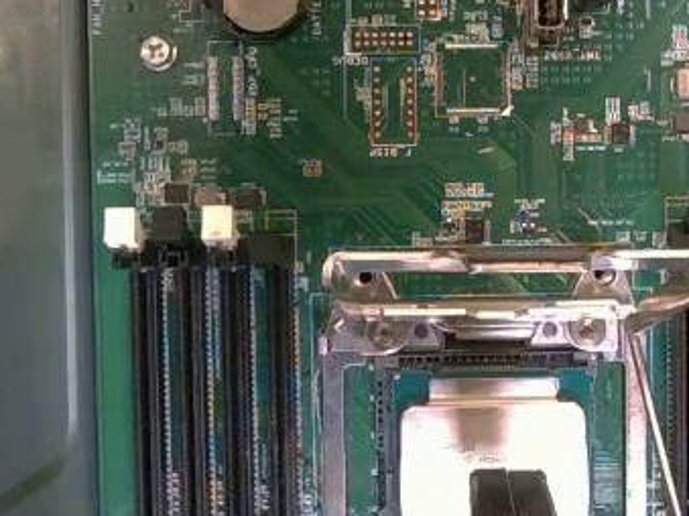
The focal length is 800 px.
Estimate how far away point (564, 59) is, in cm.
18.8
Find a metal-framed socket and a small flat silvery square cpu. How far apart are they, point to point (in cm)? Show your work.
Metal-framed socket: at (511, 285), depth ~ 18.9 cm
Small flat silvery square cpu: at (454, 445), depth ~ 17.8 cm
Gap in the image plane ~ 3.8 cm
Depth gap = 18.9 - 17.8 = 1.1 cm
Total distance = sqrt(gap in the image plane**2 + depth gap**2) = sqrt(3.8**2 + 1.1**2) = 4.0 cm
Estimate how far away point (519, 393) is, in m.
0.184
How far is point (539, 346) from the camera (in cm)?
18.4
